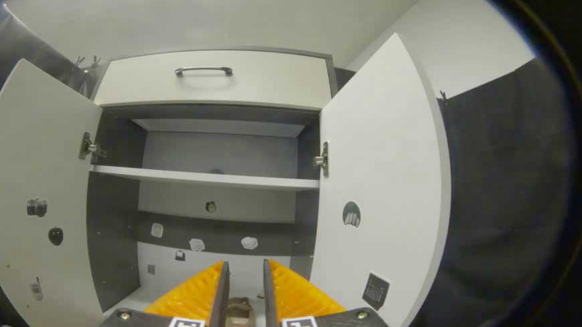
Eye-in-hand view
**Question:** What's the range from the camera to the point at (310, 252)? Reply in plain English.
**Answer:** The camera sees the point at (310, 252) at a depth of 414 mm.

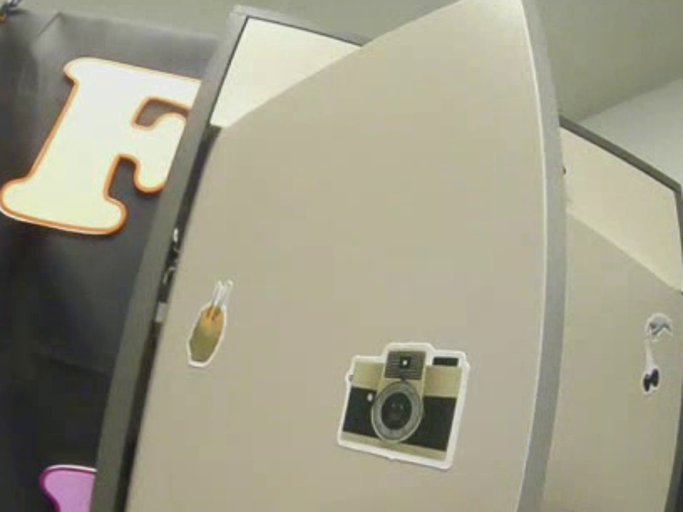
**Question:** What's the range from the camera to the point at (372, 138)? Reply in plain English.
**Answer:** The camera sees the point at (372, 138) at a depth of 234 mm.

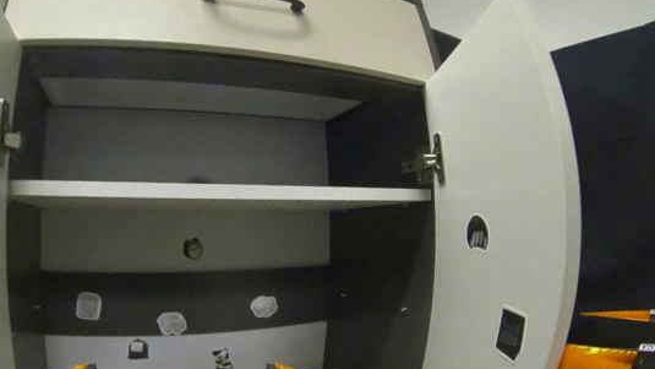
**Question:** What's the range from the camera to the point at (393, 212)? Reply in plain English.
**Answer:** The camera sees the point at (393, 212) at a depth of 536 mm.

